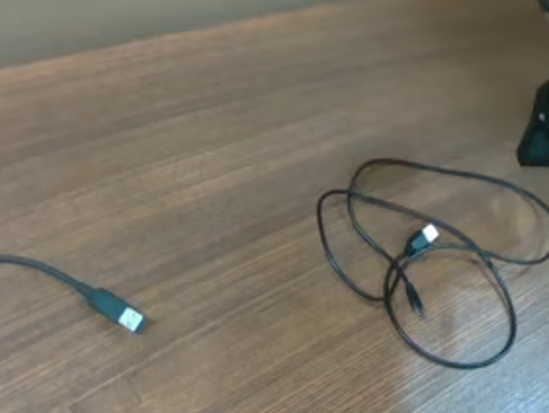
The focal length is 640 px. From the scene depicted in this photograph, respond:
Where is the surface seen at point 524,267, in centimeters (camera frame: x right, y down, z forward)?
(21.6, 5.2, 52.4)

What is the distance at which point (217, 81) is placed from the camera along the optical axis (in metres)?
0.586

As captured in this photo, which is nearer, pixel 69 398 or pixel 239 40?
pixel 69 398

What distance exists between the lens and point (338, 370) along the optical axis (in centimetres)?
43.0

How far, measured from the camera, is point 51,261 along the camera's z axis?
442 millimetres

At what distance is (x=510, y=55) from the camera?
721mm

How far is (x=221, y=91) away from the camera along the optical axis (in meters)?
0.578

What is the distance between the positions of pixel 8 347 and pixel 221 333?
130 millimetres

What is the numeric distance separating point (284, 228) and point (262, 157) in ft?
0.238

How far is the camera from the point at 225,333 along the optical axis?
432 millimetres

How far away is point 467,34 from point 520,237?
289mm

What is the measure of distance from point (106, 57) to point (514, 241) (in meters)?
0.389

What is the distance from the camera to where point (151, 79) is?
1.869ft

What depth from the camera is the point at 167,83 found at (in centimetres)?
57.0

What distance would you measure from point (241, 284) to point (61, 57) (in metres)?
0.256

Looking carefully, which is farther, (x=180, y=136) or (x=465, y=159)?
(x=465, y=159)

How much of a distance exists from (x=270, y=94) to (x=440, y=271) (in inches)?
8.74

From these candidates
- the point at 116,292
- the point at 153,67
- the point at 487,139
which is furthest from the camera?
the point at 487,139

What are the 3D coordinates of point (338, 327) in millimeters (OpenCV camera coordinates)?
(47, 88, 452)

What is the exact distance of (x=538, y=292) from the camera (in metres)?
0.510

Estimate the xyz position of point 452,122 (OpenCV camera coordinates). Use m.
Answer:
(0.177, -0.083, 0.622)

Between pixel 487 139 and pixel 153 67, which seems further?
pixel 487 139

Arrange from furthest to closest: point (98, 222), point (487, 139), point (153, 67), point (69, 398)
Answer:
point (487, 139) > point (153, 67) > point (98, 222) > point (69, 398)
